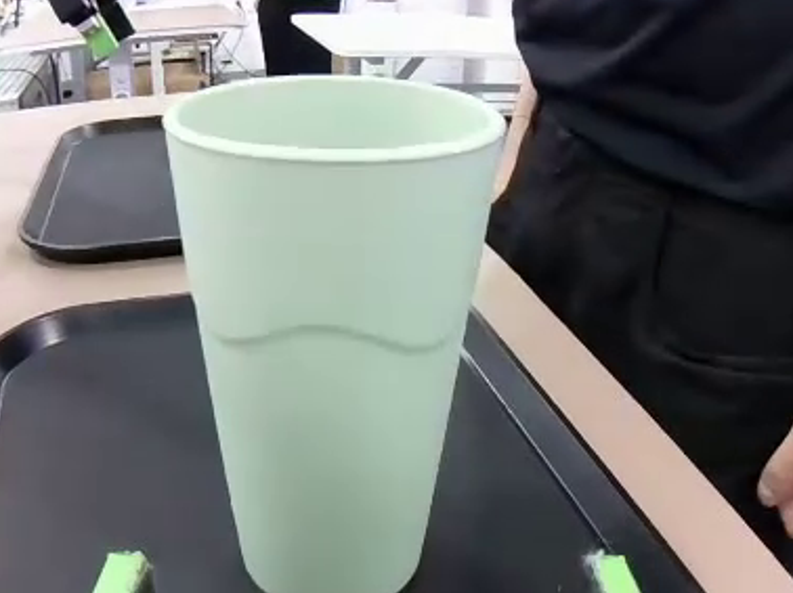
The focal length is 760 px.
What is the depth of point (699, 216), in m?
0.41
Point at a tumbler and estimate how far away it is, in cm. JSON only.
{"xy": [332, 340], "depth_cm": 18.2}
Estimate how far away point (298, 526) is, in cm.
22.5
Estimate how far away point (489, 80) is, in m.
3.66
